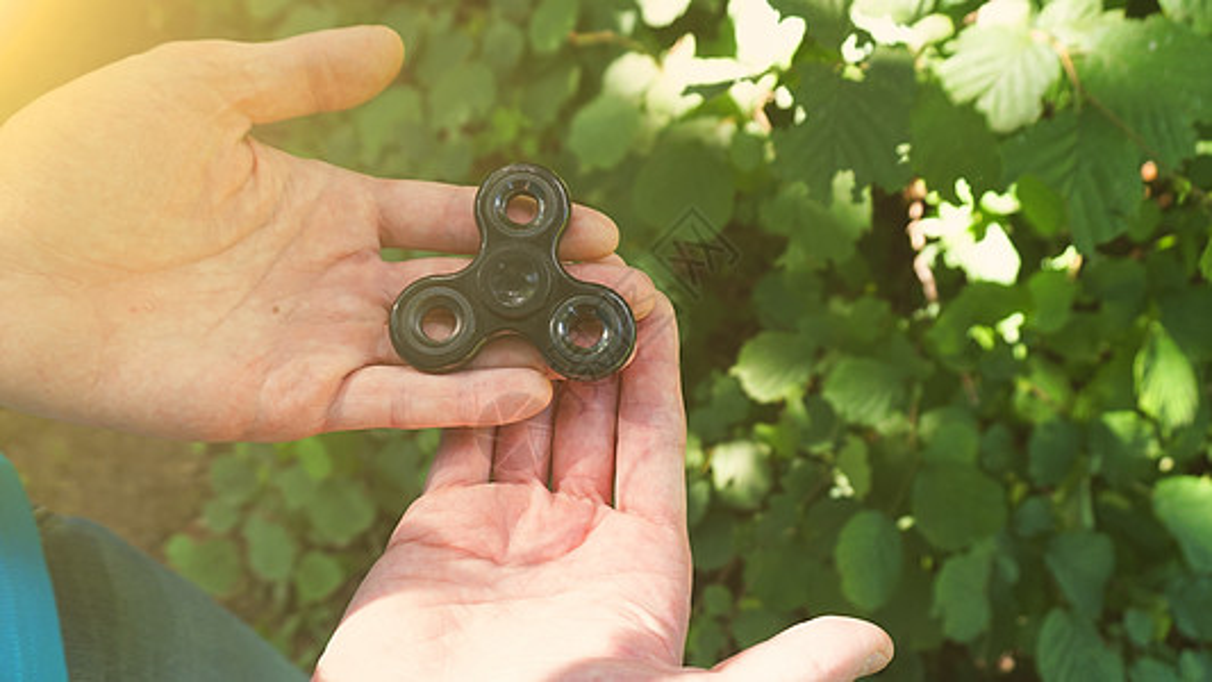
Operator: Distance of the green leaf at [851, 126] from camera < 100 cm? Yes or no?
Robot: yes
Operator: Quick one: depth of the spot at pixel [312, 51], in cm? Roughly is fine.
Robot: roughly 65 cm
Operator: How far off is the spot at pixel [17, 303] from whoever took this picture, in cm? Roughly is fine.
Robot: roughly 61 cm
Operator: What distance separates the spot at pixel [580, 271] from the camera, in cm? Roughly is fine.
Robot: roughly 64 cm
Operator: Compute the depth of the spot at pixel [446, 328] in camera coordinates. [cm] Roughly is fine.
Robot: roughly 64 cm
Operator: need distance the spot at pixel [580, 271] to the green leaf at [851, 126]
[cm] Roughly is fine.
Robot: roughly 13 cm
